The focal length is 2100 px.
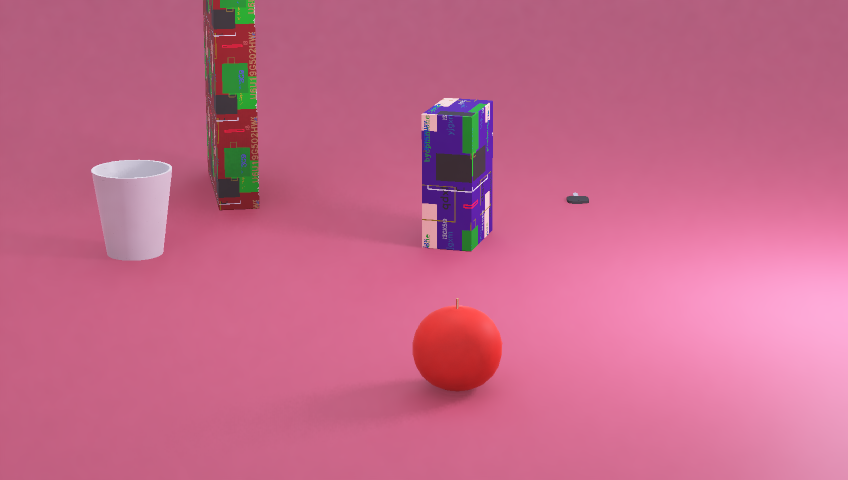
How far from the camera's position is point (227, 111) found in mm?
2568

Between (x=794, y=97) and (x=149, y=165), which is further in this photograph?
(x=794, y=97)

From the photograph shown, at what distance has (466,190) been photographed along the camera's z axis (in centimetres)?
239.8

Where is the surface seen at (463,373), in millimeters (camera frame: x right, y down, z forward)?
(36, 122, 1923)

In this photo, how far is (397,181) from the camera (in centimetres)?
274.1

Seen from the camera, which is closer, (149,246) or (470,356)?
(470,356)

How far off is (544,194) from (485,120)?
0.875 ft

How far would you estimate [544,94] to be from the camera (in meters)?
3.283

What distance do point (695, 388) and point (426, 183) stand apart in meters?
0.551

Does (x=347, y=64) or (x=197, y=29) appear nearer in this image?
(x=347, y=64)

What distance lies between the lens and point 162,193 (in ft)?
7.789

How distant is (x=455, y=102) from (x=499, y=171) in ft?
1.170

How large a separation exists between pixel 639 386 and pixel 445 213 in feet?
1.660

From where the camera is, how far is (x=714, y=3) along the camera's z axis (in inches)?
162.92

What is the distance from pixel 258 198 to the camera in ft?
8.541

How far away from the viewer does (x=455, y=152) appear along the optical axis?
94.11 inches

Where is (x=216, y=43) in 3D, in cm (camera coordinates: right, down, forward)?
(-25.1, -23.8, 254.4)
